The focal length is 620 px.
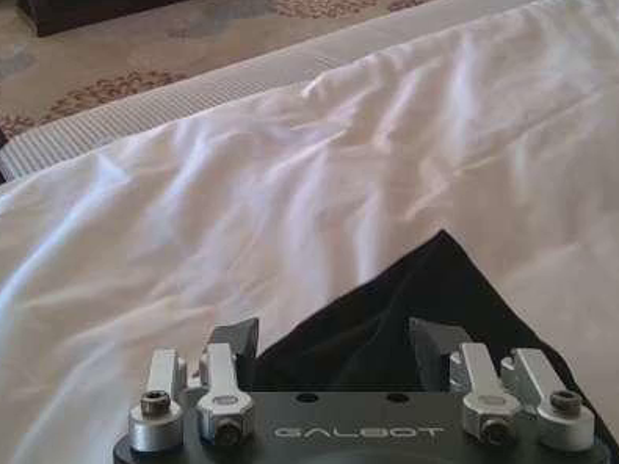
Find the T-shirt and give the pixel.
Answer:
(441, 297)

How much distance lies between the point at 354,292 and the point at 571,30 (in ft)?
1.902

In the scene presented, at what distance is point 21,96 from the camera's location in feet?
7.558

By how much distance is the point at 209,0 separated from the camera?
3071 millimetres

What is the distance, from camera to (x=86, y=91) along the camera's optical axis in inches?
90.13

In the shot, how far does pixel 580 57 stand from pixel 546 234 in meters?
0.332

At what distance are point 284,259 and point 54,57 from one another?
2537 mm

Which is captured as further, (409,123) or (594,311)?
(409,123)

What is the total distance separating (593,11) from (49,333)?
783mm

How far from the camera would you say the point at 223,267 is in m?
0.435

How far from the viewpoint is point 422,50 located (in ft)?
2.404

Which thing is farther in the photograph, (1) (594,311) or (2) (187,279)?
(2) (187,279)

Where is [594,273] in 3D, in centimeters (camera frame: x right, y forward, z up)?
(18.9, 40.8, -2.7)

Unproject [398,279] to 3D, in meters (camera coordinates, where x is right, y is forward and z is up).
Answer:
(0.053, 0.367, -0.028)

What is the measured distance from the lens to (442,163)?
0.515 m

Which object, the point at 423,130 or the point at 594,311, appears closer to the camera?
the point at 594,311

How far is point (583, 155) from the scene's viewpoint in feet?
1.652

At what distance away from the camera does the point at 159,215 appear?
0.495 m
